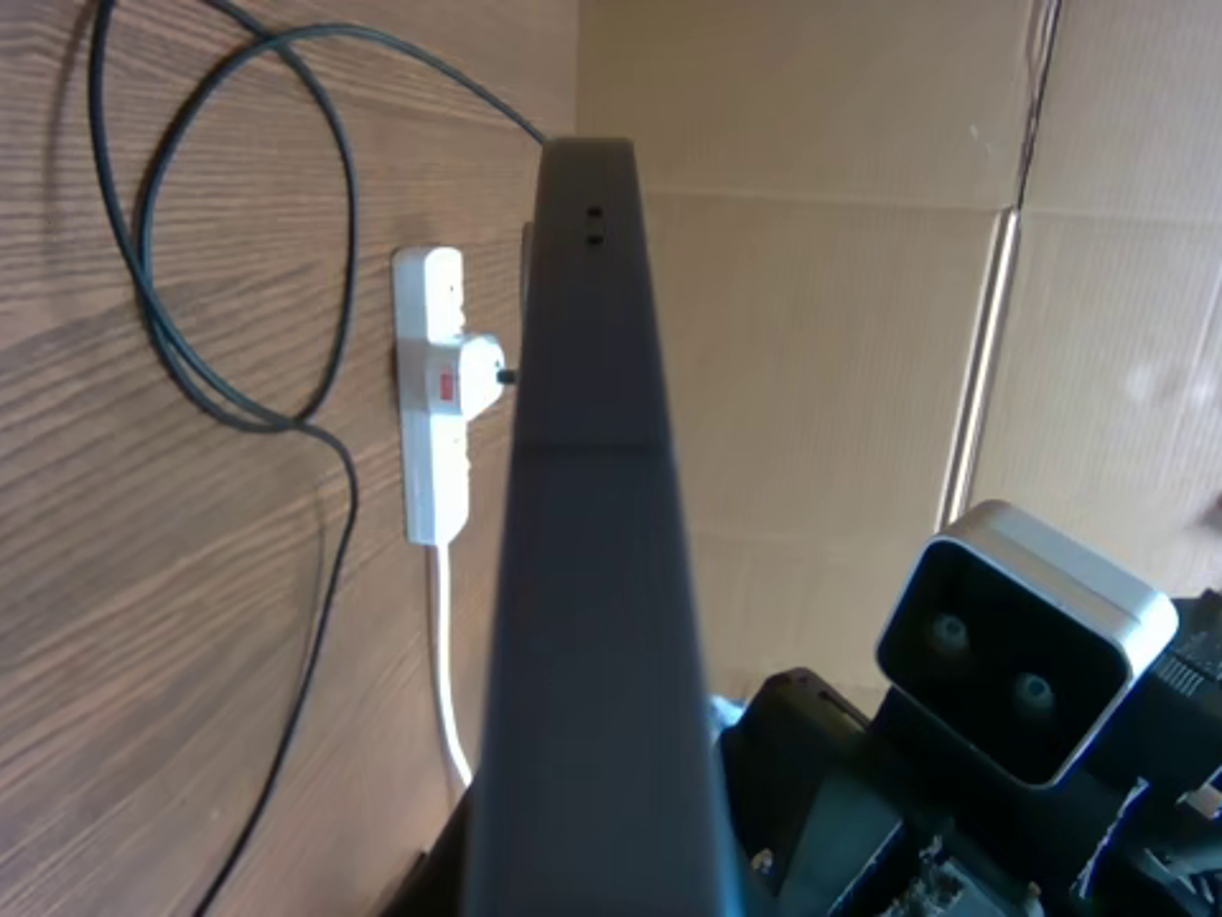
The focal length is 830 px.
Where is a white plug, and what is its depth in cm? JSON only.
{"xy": [454, 360], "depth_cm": 52.8}
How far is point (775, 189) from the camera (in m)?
0.843
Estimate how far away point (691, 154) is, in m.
0.853
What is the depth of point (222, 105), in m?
0.363
